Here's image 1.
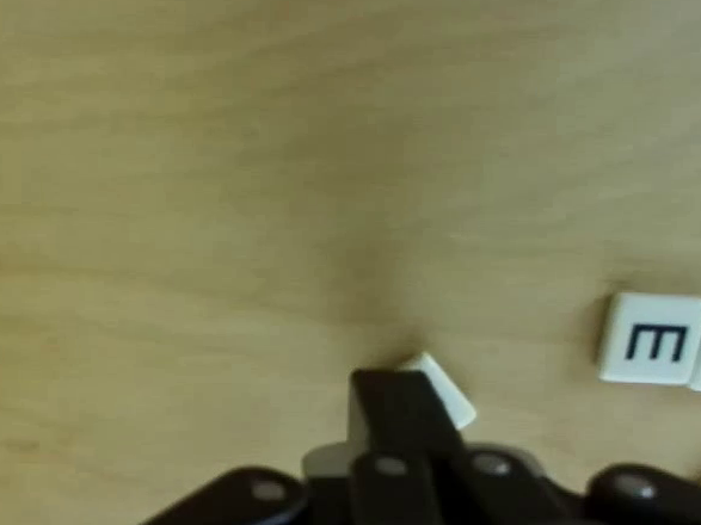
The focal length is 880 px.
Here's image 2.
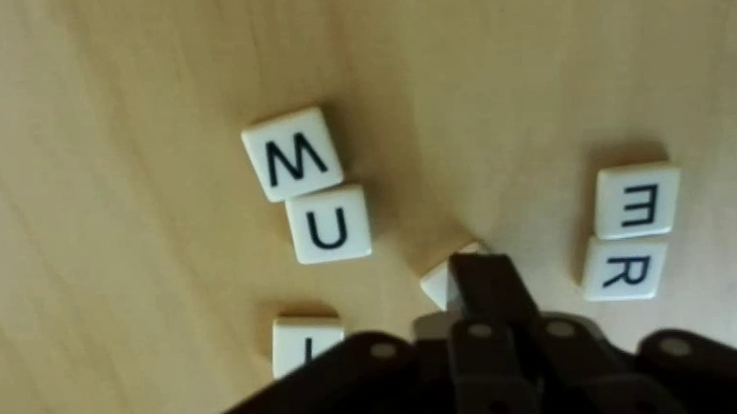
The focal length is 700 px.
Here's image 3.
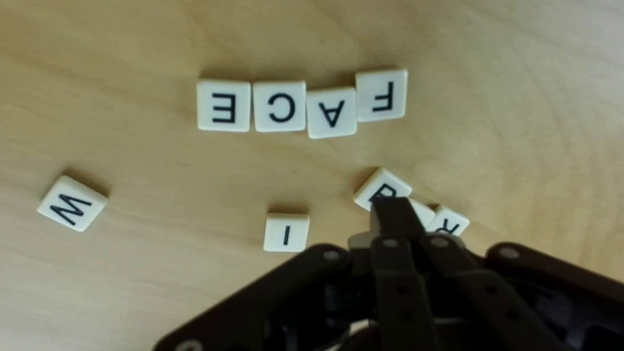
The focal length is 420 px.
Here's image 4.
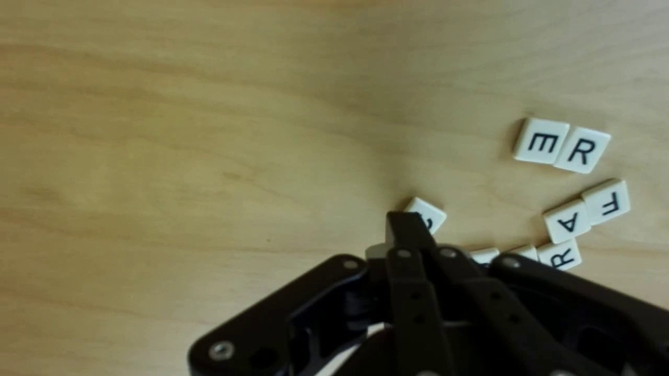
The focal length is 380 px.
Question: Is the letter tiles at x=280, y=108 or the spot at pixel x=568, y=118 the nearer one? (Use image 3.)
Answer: the letter tiles at x=280, y=108

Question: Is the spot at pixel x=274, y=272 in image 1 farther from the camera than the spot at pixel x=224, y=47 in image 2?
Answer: yes

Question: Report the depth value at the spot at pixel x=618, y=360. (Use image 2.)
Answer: 0.120 m

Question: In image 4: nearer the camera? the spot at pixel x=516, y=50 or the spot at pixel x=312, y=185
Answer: the spot at pixel x=516, y=50

